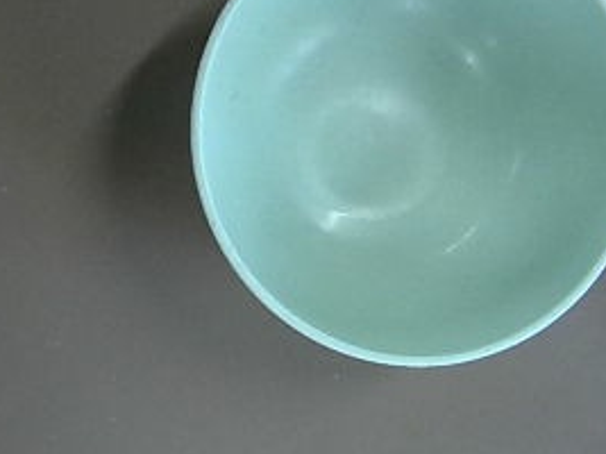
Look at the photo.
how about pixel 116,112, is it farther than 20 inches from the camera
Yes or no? no
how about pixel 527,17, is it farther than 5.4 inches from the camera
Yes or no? yes
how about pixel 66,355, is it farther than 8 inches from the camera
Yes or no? yes
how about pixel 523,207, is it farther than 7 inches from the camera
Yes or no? yes
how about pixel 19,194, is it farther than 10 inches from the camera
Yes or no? yes
